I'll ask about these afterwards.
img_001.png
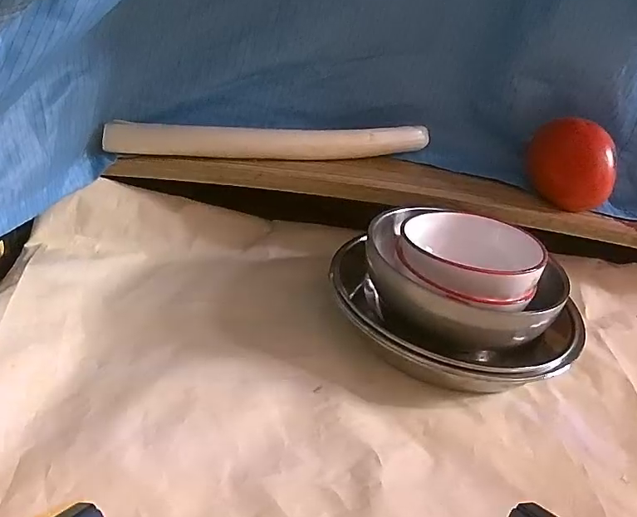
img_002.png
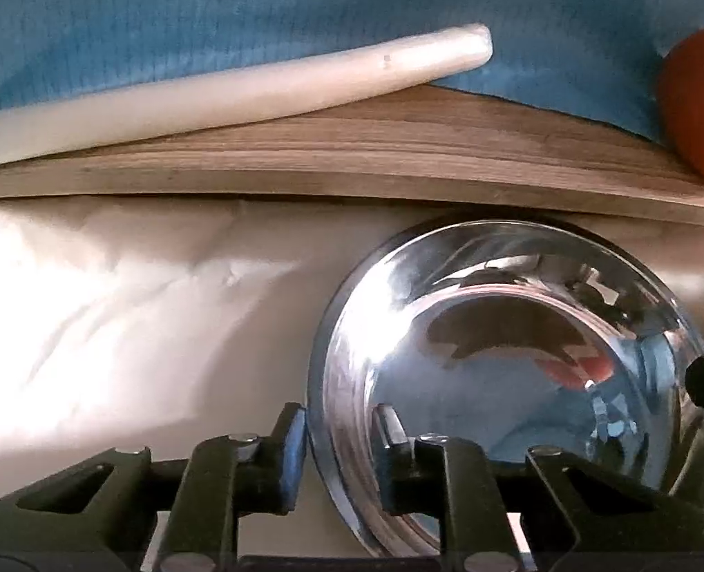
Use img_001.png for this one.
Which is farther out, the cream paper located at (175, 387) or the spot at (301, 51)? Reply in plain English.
Of the cream paper located at (175, 387) and the spot at (301, 51), the one sitting further away is the spot at (301, 51).
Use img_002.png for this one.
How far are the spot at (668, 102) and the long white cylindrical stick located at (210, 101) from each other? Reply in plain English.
The distance separating the spot at (668, 102) and the long white cylindrical stick located at (210, 101) is roughly 7 inches.
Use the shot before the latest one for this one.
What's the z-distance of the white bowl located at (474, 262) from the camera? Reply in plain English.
In camera coordinates, the white bowl located at (474, 262) has a depth of 14 inches.
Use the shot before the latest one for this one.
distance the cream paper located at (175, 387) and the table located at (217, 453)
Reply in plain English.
The straight-line distance between the cream paper located at (175, 387) and the table located at (217, 453) is 2 inches.
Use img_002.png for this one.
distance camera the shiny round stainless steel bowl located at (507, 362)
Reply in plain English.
Seen from the camera, the shiny round stainless steel bowl located at (507, 362) lies at a depth of 7 inches.
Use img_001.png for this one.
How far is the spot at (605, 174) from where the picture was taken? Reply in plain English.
The spot at (605, 174) has a depth from the camera of 16 inches.
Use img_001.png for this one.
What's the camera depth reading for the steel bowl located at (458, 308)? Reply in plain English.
The z-distance from the camera to the steel bowl located at (458, 308) is 12 inches.
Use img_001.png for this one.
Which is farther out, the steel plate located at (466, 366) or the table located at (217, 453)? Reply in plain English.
Between the steel plate located at (466, 366) and the table located at (217, 453), the greater distance from the camera belongs to the steel plate.
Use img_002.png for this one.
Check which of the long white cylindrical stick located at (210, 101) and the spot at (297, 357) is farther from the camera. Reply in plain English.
Ranking the long white cylindrical stick located at (210, 101) and the spot at (297, 357) by depth, the farther comes out as the spot at (297, 357).
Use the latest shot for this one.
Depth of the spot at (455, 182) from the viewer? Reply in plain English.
Relative to the camera, the spot at (455, 182) sits at a depth of 7 inches.
